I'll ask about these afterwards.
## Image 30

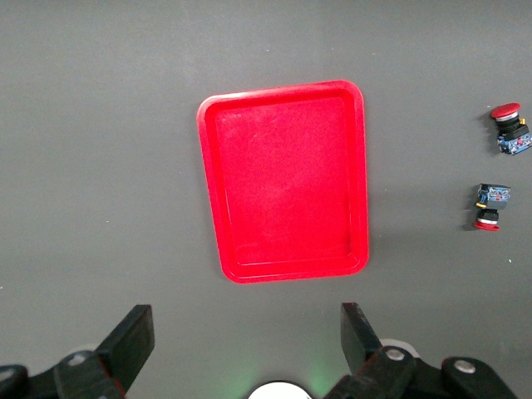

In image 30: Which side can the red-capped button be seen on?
right
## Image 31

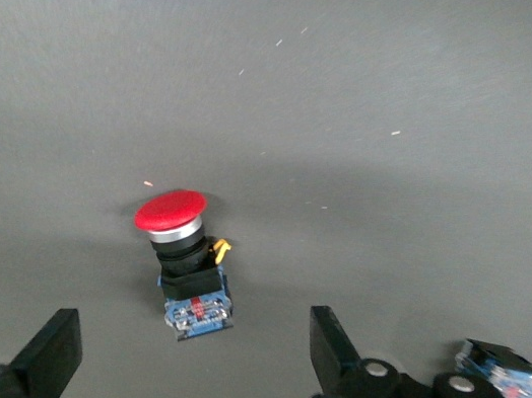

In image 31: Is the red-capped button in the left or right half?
left
